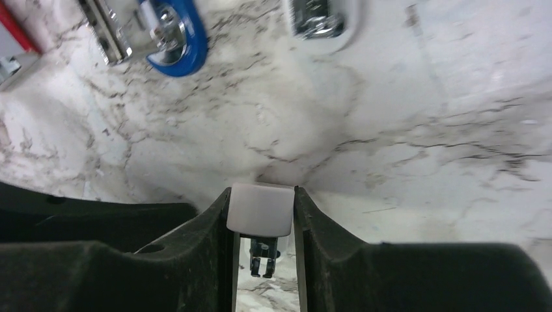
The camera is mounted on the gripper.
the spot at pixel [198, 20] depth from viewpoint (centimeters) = 12.7
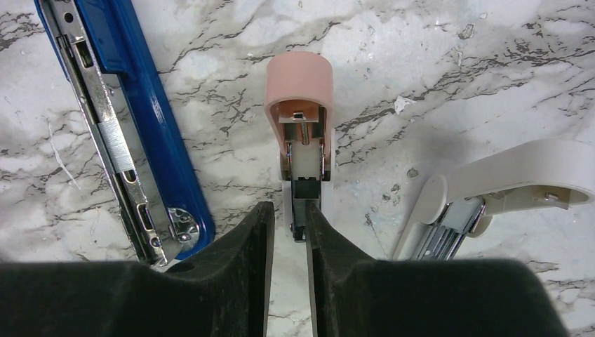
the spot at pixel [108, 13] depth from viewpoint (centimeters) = 14.3
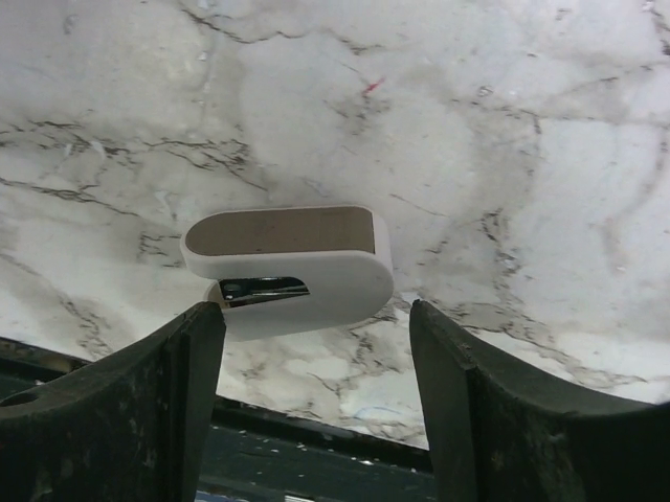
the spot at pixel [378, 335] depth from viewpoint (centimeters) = 18.5
